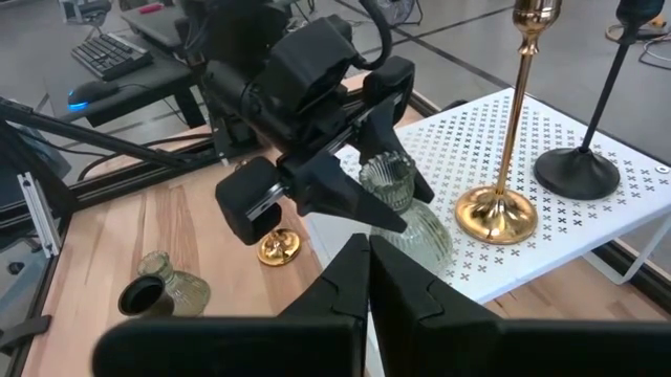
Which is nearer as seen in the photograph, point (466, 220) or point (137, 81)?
point (466, 220)

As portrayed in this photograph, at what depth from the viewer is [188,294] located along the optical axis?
0.45 meters

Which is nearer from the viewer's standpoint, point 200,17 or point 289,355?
point 289,355

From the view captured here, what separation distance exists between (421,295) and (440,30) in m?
3.79

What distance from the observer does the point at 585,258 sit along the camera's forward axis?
1.387 ft

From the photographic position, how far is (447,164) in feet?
1.20

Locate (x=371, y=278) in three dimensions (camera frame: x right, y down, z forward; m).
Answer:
(0.009, 0.022, 0.087)

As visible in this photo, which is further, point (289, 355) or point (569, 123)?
point (569, 123)

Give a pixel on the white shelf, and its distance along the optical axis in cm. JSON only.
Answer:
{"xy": [545, 224], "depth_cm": 29.0}

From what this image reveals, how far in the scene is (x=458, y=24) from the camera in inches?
133.51

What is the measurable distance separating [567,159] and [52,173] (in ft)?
2.62

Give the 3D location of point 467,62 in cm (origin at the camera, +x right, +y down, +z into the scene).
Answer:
(106.7, -105.2, 278.5)

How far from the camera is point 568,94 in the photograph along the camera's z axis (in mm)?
2210

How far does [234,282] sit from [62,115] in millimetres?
722

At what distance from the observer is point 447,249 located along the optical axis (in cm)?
26.0

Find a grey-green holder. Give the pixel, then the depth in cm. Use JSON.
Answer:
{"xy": [404, 204], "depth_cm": 23.4}

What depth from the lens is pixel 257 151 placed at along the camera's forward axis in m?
0.72

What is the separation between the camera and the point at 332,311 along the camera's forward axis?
2.38 inches

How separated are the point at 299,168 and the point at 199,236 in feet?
1.34
